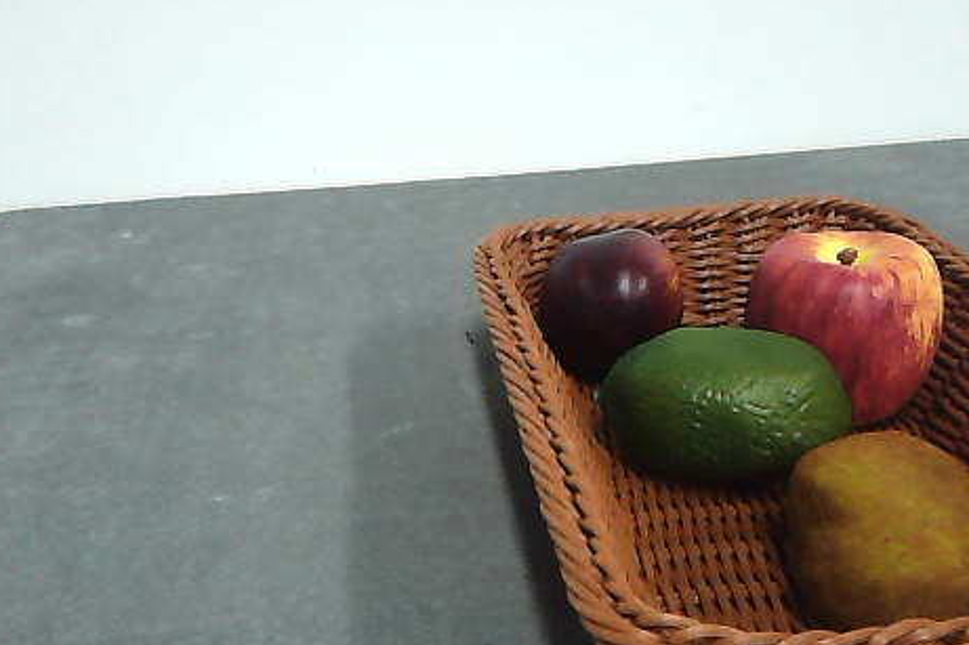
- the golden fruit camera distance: 255 millimeters
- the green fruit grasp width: 55 millimeters
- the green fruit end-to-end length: 85 millimeters
